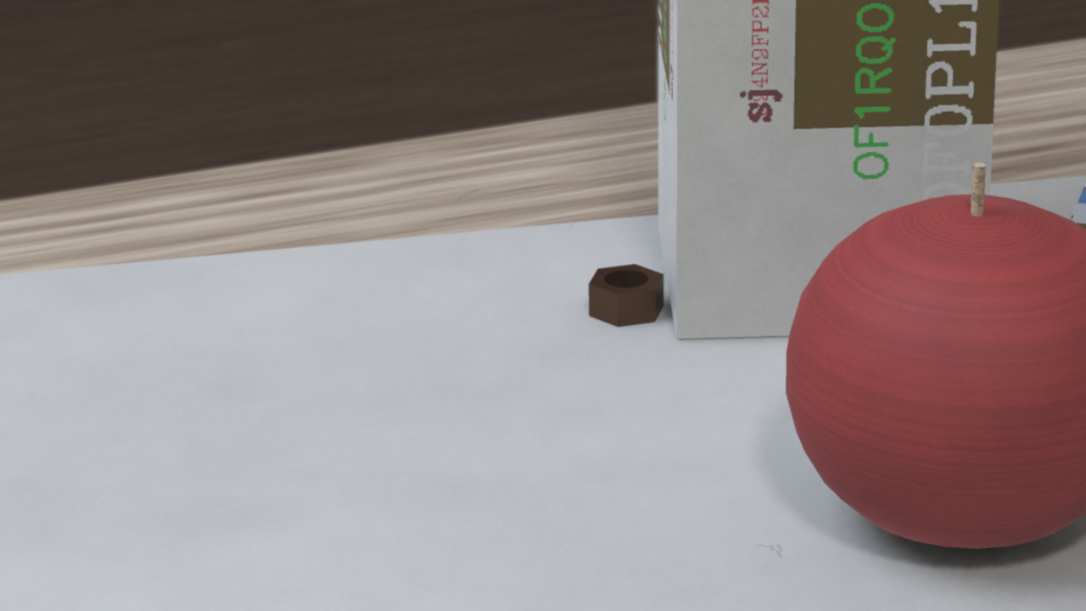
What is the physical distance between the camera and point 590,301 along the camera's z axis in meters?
0.702

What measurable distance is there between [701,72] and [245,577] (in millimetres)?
158

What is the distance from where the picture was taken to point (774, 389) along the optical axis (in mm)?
667

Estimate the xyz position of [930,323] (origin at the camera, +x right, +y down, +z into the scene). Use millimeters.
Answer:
(73, 3, 563)

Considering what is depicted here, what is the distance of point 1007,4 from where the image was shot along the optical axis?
331.2 centimetres

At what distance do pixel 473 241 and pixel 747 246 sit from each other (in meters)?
0.092

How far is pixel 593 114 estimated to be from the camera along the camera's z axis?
830 millimetres

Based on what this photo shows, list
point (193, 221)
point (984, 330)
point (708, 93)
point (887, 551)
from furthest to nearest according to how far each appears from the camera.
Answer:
point (193, 221) > point (708, 93) > point (887, 551) > point (984, 330)

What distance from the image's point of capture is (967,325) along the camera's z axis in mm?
561

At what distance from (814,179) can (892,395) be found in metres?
0.120

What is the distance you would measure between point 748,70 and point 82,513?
0.176 meters

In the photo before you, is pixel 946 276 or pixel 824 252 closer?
pixel 946 276

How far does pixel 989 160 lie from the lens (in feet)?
2.213

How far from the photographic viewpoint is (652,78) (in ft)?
10.209

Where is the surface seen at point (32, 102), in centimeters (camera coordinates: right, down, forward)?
(-52.4, -20.9, 307.8)

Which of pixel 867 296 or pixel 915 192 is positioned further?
pixel 915 192

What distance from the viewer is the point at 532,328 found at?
0.699m
